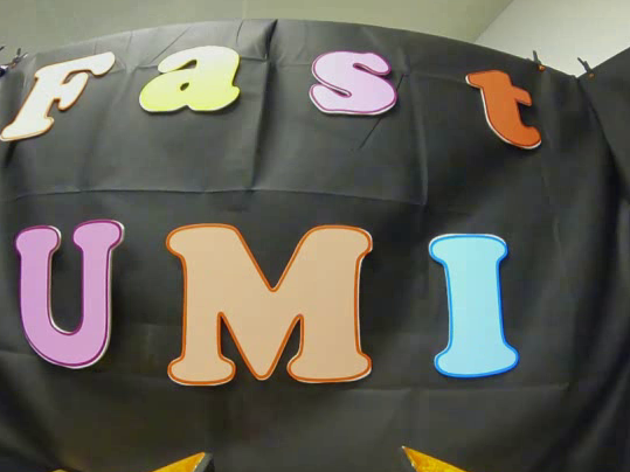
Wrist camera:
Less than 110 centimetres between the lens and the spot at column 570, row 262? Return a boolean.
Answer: true
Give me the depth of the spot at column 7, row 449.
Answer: 53.2 centimetres
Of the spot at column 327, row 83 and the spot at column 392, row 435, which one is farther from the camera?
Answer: the spot at column 327, row 83
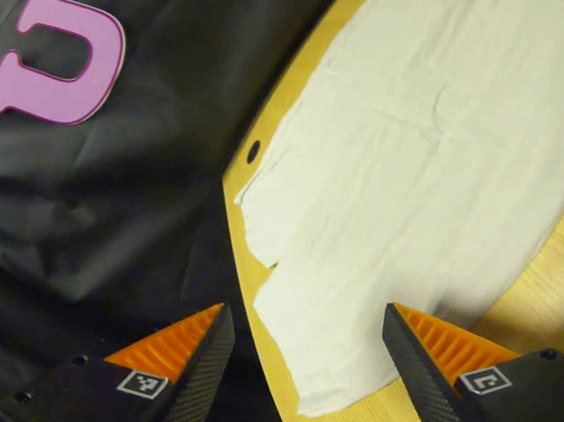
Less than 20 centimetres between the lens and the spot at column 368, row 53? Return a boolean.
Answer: false
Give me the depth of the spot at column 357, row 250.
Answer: 24.3 centimetres
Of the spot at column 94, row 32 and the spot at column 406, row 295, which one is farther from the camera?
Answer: the spot at column 94, row 32
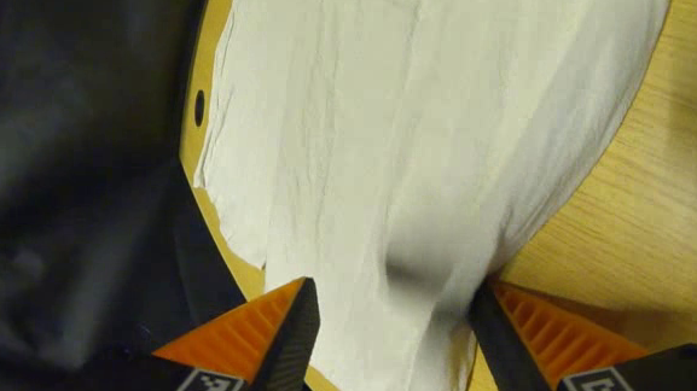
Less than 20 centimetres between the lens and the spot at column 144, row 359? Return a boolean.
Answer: true
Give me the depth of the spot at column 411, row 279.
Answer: 17.3 centimetres
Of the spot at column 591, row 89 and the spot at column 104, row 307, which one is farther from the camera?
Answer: the spot at column 104, row 307
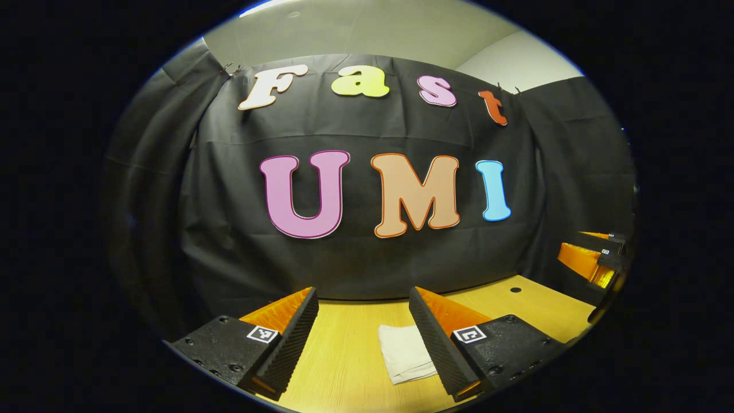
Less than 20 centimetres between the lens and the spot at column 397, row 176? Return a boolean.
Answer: false
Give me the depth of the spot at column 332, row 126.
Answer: 56.6 centimetres
